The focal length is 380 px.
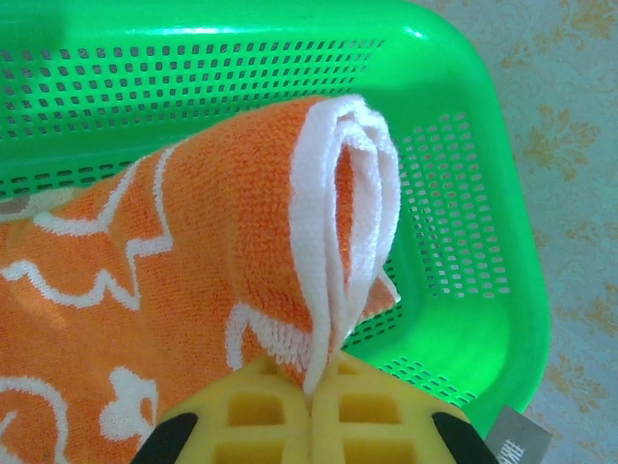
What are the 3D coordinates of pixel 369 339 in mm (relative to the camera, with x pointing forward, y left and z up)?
(299, -45, -88)

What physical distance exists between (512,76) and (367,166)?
26.4 centimetres

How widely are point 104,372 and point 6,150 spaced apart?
13.8 cm

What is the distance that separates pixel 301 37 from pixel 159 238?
14.1 centimetres

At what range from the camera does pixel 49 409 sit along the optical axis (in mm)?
174

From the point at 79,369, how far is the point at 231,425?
0.149 m

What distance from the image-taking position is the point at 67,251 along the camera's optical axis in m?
0.171

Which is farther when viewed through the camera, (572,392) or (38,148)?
(572,392)

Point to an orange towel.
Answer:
[183, 271]

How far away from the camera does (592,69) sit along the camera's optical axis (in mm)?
237

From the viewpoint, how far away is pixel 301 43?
0.210 meters

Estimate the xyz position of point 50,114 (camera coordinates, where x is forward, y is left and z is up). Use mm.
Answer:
(200, 141, 61)

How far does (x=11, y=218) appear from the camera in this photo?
0.631ft

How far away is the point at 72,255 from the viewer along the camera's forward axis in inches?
6.70

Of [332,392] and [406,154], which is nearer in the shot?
[332,392]

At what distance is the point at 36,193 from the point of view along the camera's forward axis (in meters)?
0.205

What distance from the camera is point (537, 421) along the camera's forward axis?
0.393m

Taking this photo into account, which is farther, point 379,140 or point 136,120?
point 136,120
